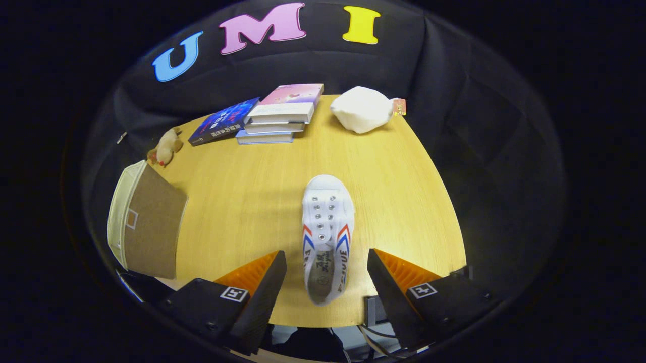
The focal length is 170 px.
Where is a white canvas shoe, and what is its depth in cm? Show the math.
Location: (327, 236)
Endpoints: (303, 240), (351, 240)
Size in pixels = 351 − 303 = 48 px
Actual size ≈ 7.0 cm
Distance from the camera = focal length × actual size / size in pixels = 170 × 7.0 / 48 = 24.8 cm
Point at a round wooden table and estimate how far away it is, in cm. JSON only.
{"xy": [243, 192], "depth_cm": 33.4}
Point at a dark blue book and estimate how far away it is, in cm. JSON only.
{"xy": [221, 121], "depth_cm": 41.2}
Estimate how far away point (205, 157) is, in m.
0.410
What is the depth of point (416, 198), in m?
0.310
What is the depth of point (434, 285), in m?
0.063
